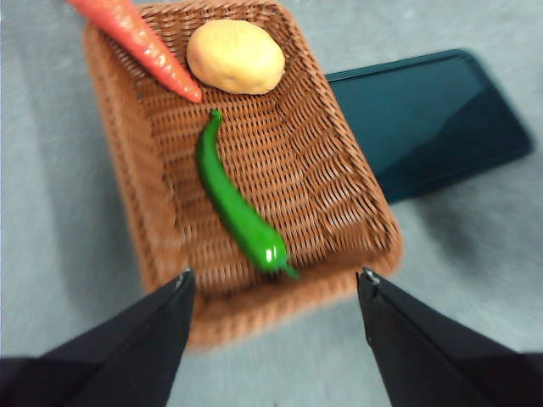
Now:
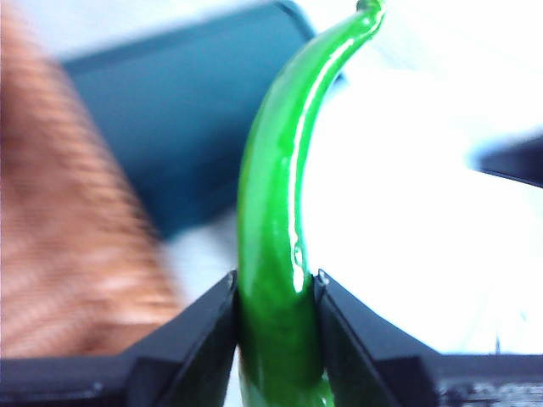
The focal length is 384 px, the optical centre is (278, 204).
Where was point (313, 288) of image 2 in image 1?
moved
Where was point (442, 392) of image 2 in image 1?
on the gripper
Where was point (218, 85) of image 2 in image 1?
[416, 107]
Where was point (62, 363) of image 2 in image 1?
on the gripper
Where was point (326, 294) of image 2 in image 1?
on the gripper
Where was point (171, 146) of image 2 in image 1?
[379, 143]
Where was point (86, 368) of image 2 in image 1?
on the gripper
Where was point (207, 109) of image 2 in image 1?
[406, 122]
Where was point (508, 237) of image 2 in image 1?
out of view
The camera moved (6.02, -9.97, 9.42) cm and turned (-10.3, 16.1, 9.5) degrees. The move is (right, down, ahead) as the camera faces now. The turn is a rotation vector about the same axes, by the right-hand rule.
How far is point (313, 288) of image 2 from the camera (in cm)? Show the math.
Same point in image 1: it moved, so can't triangulate
Depth by eye: about 12.1 cm
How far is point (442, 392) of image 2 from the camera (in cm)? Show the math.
Same point in image 1: it moves with the camera, so can't triangulate
Depth by eye: about 6.3 cm
